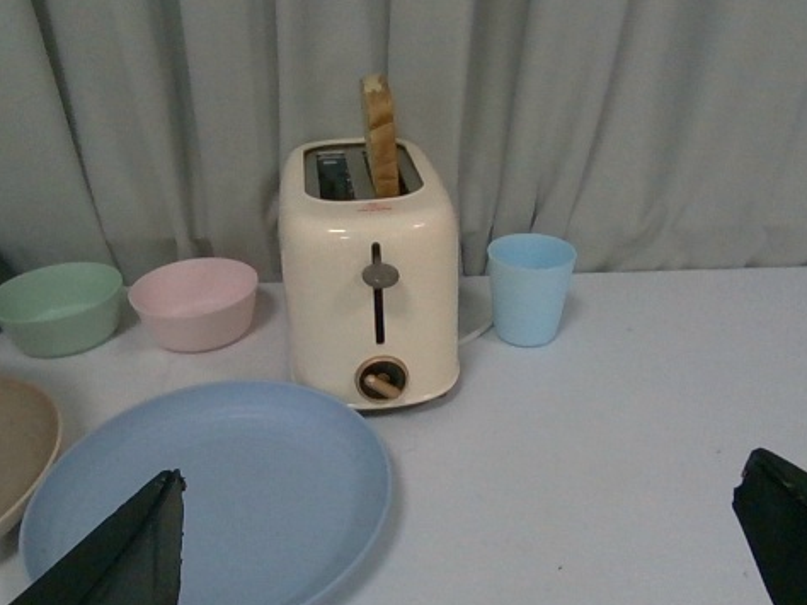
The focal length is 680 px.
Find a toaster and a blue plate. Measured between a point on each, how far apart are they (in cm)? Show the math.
Toaster: at (372, 261), depth ≈ 46.0 cm
Blue plate: at (285, 467), depth ≈ 48.1 cm
Difference across the image ≈ 15.7 cm
Depth difference = 48.1 − 46.0 = 2.1 cm
Total distance = √(difference across the image² + depth difference²) = √(15.7² + 2.1²) = 15.8 cm
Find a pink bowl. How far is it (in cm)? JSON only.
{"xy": [183, 322], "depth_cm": 59.4}
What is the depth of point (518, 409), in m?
0.540
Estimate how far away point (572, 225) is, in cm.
69.8
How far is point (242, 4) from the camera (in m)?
0.550
